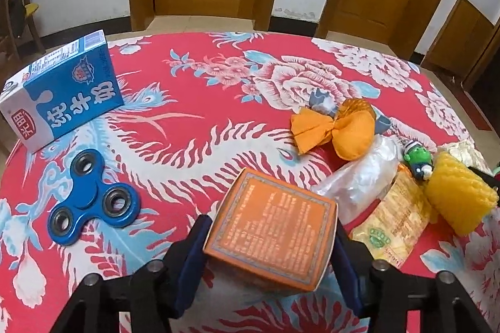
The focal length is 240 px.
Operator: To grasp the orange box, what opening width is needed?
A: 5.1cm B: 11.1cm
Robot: A
